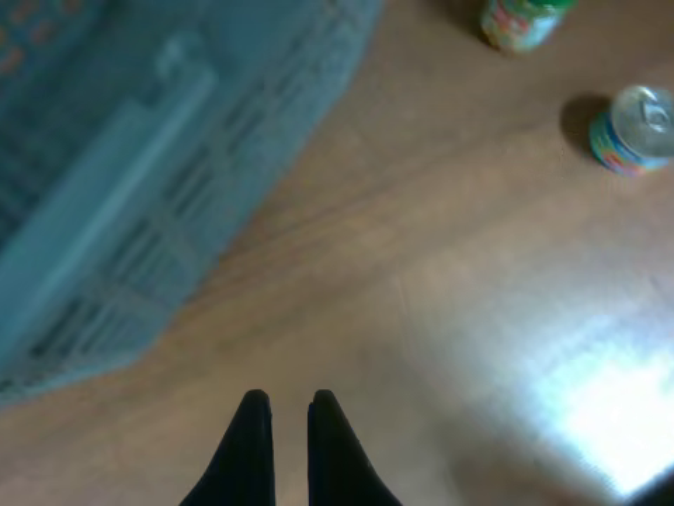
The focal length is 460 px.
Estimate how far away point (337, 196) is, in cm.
40.8
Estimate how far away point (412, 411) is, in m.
0.36
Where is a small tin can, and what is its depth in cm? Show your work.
Pixel: (641, 134)
Opposite edges: (612, 104), (669, 161)
Apparent size = sqrt((669 - 612)^2 + (161 - 104)^2) = 81 px
Real size ≈ 7.0 cm
Distance from the camera = focal length * real size / apparent size = 460 * 7.0 / 81 = 39.8 cm
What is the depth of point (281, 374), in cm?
36.6
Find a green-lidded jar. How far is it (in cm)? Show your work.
Pixel: (520, 21)
Opposite edges: (482, 26), (556, 26)
Apparent size = 556 - 482 = 74 px
Real size ≈ 6.7 cm
Distance from the camera = focal length * real size / apparent size = 460 * 6.7 / 74 = 41.6 cm
